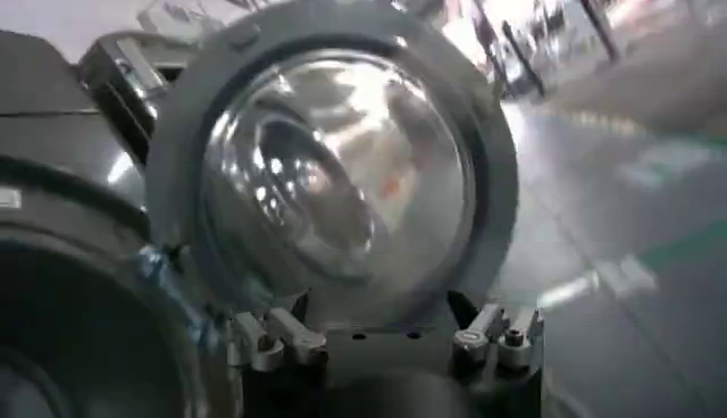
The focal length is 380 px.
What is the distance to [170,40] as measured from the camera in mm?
885

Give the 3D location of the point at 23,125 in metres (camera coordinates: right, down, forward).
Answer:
(-0.468, -0.121, 0.512)

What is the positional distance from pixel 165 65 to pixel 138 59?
0.212 feet

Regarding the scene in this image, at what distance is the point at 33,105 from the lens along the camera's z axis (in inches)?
21.21

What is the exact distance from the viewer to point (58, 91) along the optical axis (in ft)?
1.930

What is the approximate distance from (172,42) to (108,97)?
0.751ft

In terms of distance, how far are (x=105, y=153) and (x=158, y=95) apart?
0.768 feet

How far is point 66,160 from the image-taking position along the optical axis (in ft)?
1.750

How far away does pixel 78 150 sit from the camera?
1.838ft

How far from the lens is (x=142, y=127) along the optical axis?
2.475 ft

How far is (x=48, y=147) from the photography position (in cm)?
52.2

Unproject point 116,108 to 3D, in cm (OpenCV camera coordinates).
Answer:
(-50.3, -21.4, 75.4)

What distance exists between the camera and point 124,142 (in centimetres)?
65.1

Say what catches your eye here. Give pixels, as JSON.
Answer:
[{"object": "door", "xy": [342, 170]}]
